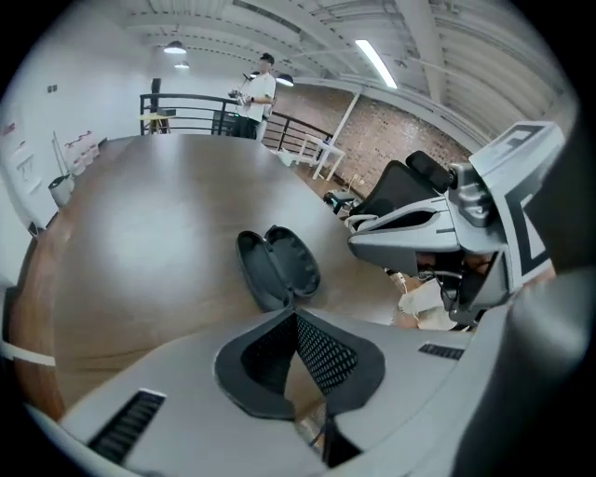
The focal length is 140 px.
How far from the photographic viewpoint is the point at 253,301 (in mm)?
216

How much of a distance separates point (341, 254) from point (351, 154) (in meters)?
3.90

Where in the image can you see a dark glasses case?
[277, 265]

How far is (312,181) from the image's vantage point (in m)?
2.93

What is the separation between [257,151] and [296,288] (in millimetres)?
743

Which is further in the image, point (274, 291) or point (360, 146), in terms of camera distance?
point (360, 146)

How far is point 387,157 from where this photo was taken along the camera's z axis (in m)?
2.68

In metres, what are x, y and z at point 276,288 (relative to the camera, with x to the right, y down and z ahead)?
(-0.031, 0.096, 0.233)

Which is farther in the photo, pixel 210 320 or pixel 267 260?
pixel 267 260

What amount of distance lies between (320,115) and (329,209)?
480.1 cm

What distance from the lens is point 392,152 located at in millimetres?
2571

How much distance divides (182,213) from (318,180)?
3.17 meters

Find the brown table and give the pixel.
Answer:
[141, 234]

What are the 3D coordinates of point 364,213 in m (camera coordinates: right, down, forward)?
(0.532, -0.144, 0.991)

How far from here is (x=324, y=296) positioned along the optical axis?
271 mm

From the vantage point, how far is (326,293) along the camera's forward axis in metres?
0.28

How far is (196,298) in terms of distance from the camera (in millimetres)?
181

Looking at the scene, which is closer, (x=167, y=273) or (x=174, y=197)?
(x=167, y=273)

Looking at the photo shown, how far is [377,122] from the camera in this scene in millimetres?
2597
